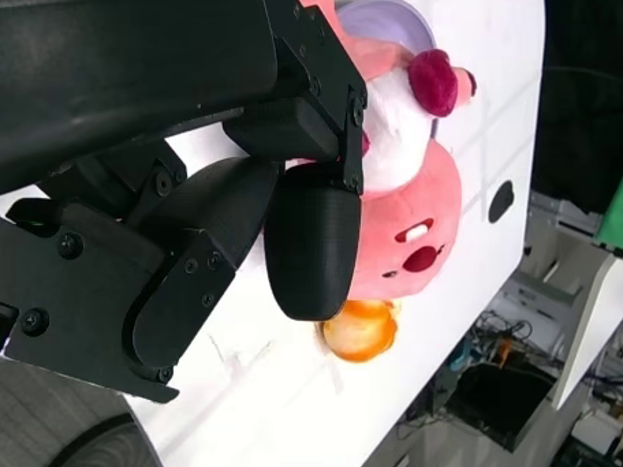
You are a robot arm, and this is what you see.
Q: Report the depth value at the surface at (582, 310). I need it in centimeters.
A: 127.9 centimeters
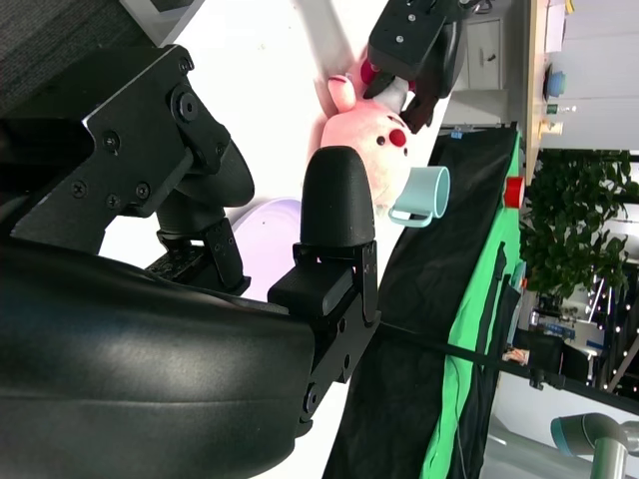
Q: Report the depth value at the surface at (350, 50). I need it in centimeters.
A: 51.3 centimeters
